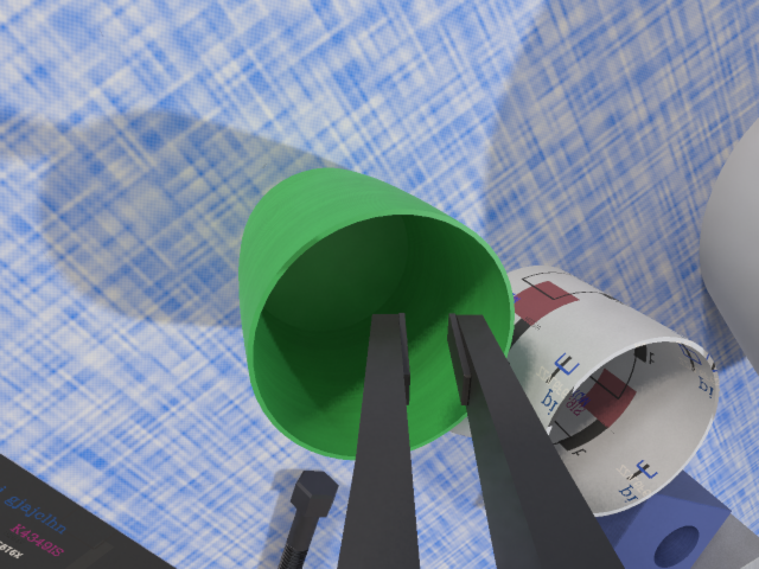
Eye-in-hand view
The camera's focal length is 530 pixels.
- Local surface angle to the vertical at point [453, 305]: 2°
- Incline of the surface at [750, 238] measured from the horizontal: 63°
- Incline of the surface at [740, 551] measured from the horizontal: 90°
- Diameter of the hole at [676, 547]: 0.03 metres
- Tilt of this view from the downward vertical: 28°
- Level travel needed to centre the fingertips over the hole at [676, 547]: 0.25 metres
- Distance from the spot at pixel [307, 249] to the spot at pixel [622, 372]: 0.16 metres
